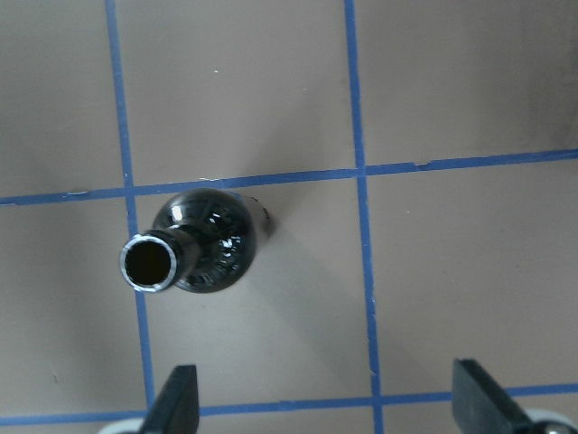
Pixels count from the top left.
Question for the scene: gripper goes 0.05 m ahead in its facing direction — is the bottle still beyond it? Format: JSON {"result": true}
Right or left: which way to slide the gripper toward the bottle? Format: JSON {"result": "left"}
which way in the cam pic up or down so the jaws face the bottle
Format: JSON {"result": "up"}
